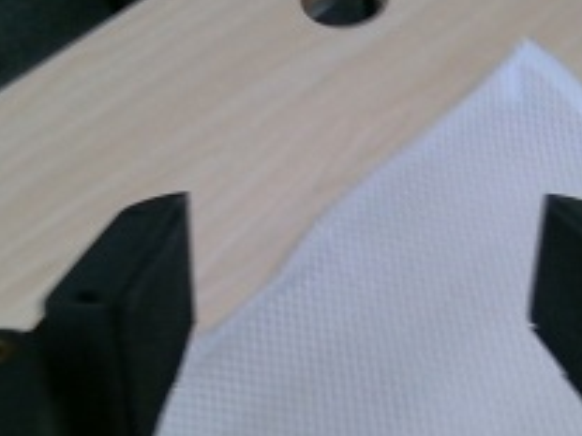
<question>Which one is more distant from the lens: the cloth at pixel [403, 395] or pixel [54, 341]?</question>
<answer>the cloth at pixel [403, 395]</answer>
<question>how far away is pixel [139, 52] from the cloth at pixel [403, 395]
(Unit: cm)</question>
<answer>roughly 23.1 centimeters</answer>
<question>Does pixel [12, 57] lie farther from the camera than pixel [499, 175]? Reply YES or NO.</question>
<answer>YES</answer>
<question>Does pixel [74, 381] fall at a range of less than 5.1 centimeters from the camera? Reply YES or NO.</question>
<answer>NO</answer>
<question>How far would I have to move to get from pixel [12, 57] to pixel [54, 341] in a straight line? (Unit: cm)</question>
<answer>roughly 135.5 centimeters</answer>
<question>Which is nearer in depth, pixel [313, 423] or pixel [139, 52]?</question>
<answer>pixel [313, 423]</answer>
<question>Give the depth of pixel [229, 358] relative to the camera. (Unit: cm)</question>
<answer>roughly 25.0 centimeters</answer>
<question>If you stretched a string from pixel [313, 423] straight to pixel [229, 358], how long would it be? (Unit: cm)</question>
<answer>roughly 4.4 centimeters</answer>
